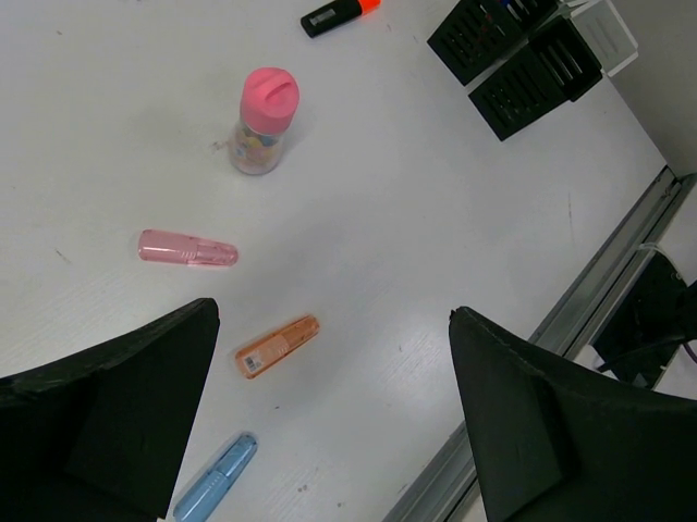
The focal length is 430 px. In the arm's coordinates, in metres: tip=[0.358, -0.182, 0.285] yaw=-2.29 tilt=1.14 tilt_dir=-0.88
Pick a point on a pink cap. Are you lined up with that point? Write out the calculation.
Pink cap: pixel (269, 102)
Spot straight below the gripper: (243, 343)
Error right in the image ≈ -0.007 m (measured parallel to the ground, though from here the point appears right of the landing spot)
Error up in the image ≈ 0.169 m
Image right, in the arm's axes = (cos(yaw), sin(yaw)) = (cos(-2.29), sin(-2.29)) = (-0.659, -0.752)
Image up, in the arm's axes = (-sin(yaw), cos(yaw)) = (0.752, -0.659)
Move = error right × image right + error up × image up = -0.007 × (-0.659, -0.752) + 0.169 × (0.752, -0.659) = (0.132, -0.106) m
Goal = tip + move = (0.358, -0.182) + (0.132, -0.106) = (0.490, -0.288) m
Distance to move = √(0.132² + (-0.106)²) = 0.169 m
Lined up (within 0.02 m)? 0.169 ≥ 0.02, so no
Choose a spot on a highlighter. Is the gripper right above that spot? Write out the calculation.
Highlighter: pixel (332, 19)
Spot straight below the gripper: (243, 343)
Error right in the image ≈ 0.071 m
Error up in the image ≈ 0.361 m
Image right, in the arm's axes = (cos(yaw), sin(yaw)) = (cos(-2.29), sin(-2.29)) = (-0.659, -0.752)
Image up, in the arm's axes = (-sin(yaw), cos(yaw)) = (0.752, -0.659)
Move = error right × image right + error up × image up = 0.071 × (-0.659, -0.752) + 0.361 × (0.752, -0.659) = (0.225, -0.291) m
Goal = tip + move = (0.358, -0.182) + (0.225, -0.291) = (0.583, -0.473) m
Distance to move = √(0.225² + (-0.291)²) = 0.368 m
Lined up (within 0.02 m)? 0.368 ≥ 0.02, so no
